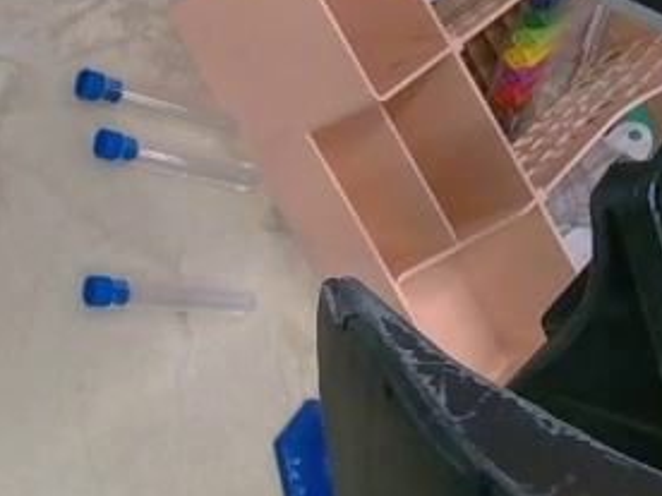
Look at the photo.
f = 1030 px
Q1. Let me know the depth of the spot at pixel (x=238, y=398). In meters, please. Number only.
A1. 0.463

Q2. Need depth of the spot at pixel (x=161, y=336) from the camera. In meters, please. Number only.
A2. 0.443

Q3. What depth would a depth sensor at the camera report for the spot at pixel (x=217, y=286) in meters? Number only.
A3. 0.468

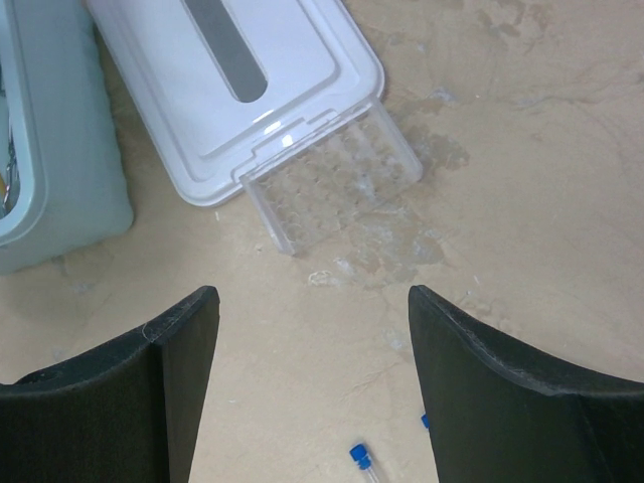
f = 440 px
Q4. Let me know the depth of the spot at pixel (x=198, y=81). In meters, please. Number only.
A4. 0.408

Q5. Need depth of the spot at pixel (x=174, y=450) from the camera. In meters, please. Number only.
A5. 0.102

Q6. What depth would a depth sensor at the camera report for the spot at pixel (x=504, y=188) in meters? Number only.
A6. 0.359

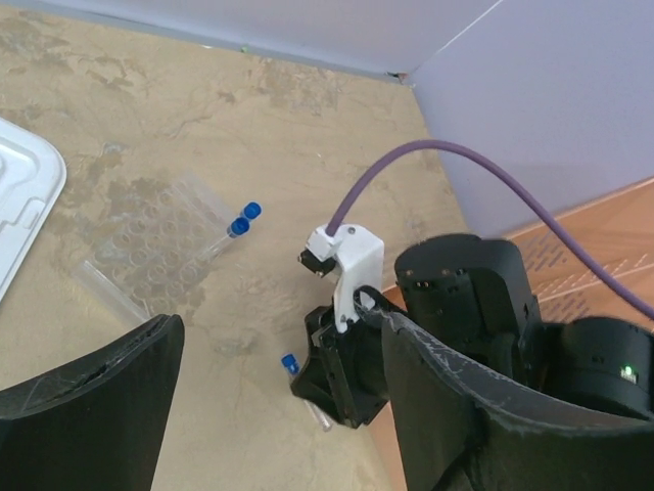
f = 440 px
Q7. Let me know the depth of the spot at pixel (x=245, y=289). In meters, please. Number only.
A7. 0.431

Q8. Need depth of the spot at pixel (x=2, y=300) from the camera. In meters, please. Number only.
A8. 0.298

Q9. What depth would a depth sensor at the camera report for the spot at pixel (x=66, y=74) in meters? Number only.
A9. 0.387

